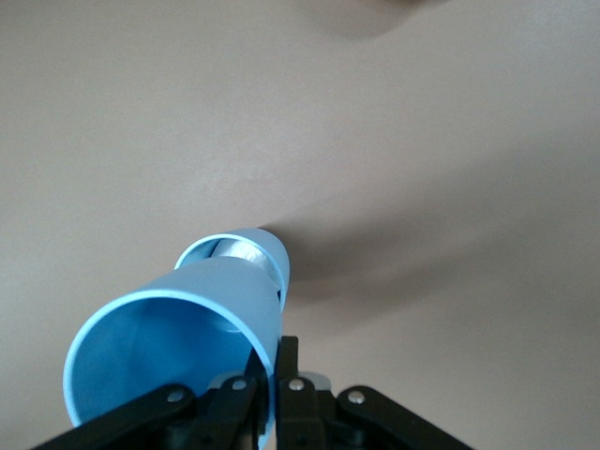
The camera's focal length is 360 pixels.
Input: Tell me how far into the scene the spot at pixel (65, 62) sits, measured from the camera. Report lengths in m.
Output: 0.343 m
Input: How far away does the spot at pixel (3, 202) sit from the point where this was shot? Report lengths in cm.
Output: 36.8 cm
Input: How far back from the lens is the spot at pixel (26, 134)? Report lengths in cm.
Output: 35.6 cm
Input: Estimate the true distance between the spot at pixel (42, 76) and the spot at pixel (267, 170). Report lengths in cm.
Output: 23.7 cm
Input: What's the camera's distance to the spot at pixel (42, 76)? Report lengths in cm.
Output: 34.6 cm
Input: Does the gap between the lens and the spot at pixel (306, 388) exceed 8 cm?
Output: yes
